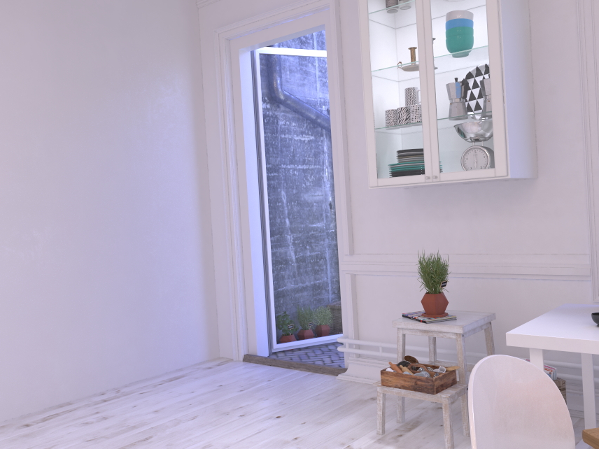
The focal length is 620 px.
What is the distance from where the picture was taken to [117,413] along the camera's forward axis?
370 centimetres

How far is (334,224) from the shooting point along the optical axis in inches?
204

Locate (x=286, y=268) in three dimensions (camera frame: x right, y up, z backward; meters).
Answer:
(-0.10, -0.36, -4.99)

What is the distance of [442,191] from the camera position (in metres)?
3.64

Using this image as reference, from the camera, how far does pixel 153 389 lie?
13.7ft

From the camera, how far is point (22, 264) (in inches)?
150

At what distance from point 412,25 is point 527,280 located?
1.50 metres

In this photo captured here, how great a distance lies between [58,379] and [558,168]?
323cm

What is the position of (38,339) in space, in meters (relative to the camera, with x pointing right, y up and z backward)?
(-1.61, -0.71, -3.86)

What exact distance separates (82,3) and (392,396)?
127 inches

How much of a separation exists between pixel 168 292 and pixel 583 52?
3161 millimetres

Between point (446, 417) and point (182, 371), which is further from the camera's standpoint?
point (182, 371)

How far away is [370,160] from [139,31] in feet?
6.97

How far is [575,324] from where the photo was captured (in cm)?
247

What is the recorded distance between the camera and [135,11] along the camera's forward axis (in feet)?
14.7

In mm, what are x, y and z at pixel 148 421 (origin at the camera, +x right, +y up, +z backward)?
(-850, -1111, -3528)

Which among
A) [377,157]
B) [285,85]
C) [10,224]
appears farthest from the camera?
[285,85]

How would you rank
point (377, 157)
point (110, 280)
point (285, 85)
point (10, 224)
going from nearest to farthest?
point (377, 157), point (10, 224), point (110, 280), point (285, 85)

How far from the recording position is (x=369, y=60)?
345 centimetres

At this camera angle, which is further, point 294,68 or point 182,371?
point 294,68

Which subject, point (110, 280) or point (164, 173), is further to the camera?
point (164, 173)

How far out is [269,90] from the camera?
4.94 metres

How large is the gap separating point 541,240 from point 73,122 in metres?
2.97
